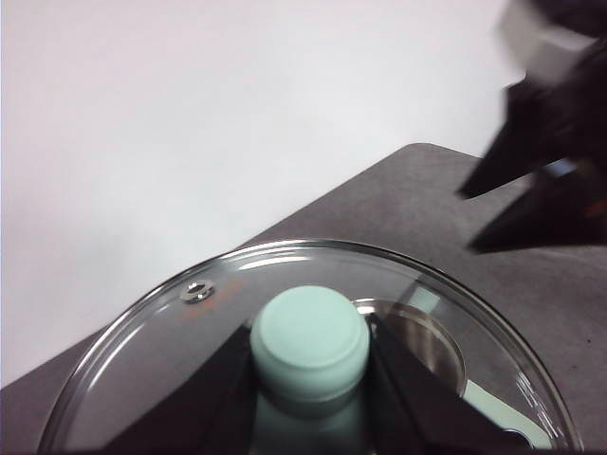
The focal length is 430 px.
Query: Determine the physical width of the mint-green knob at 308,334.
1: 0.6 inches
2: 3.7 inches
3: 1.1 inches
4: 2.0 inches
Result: 3
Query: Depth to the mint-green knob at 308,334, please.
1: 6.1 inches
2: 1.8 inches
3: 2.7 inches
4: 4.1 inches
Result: 4
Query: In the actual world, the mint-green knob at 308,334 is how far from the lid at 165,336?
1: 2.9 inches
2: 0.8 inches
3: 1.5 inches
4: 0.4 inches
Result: 1
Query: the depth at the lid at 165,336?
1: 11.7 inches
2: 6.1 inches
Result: 2
